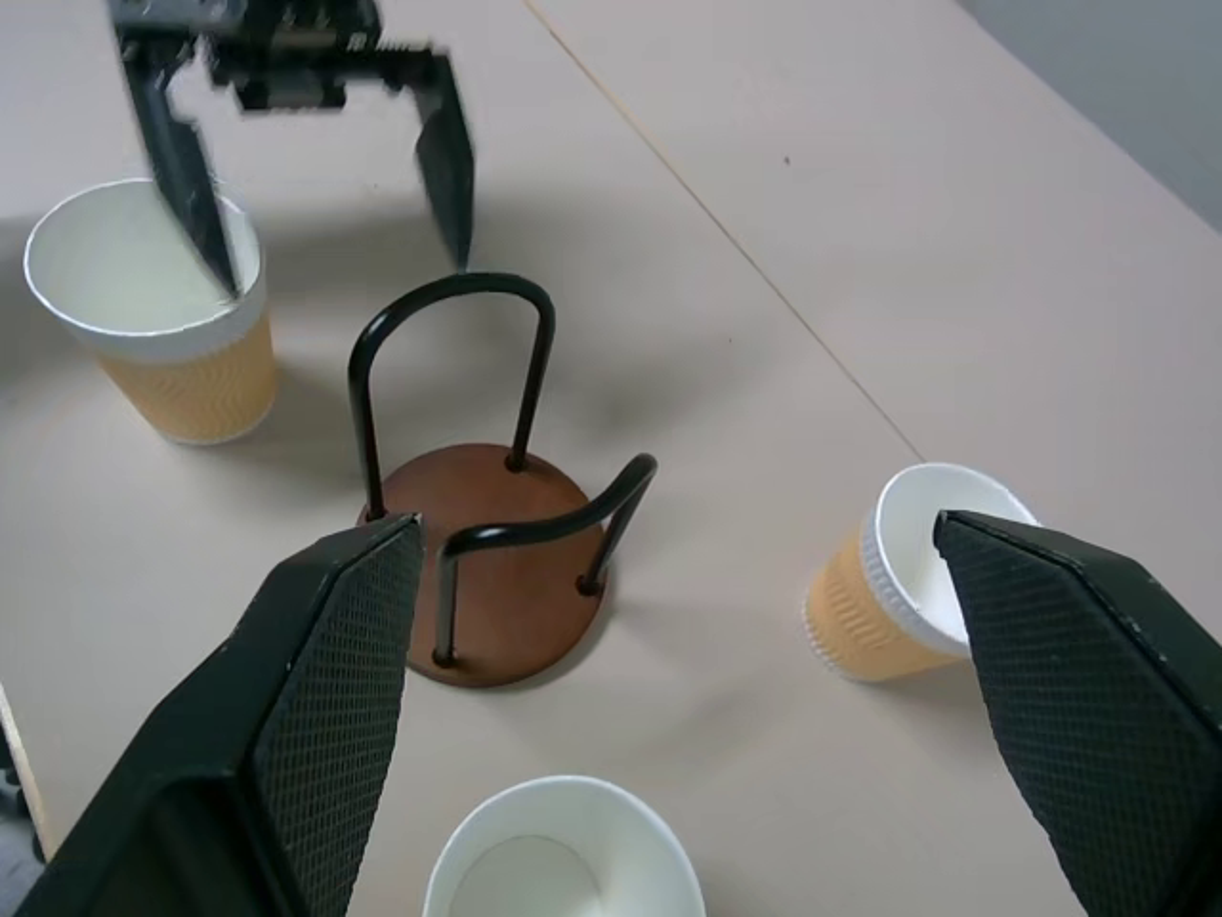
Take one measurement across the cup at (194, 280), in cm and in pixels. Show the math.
Physical span ≈ 7.0 cm
Opposite edges: (102, 364), (253, 229)
Apparent span = √((253 - 102)² + (364 - 229)²) = 203 px
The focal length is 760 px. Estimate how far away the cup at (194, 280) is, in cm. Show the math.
Depth = focal length · physical span / apparent span = 760 · 7.0 / 203 = 26.2 cm
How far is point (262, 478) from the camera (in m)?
0.313
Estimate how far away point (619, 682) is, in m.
0.307
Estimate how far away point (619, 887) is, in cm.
24.8
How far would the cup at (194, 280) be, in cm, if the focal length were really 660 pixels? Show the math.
Depth = focal length · physical span / apparent span = 660 · 7.0 / 203 = 22.8 cm
